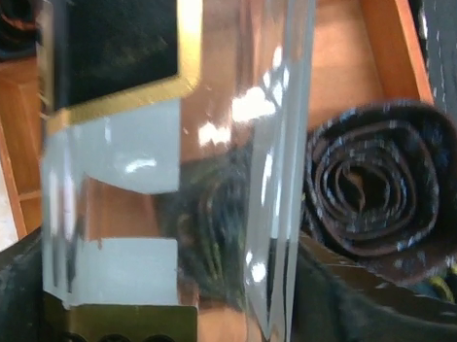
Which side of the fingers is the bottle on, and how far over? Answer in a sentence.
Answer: The side-to-side move that centers the gripper on the bottle is 0.2 cm to the right.
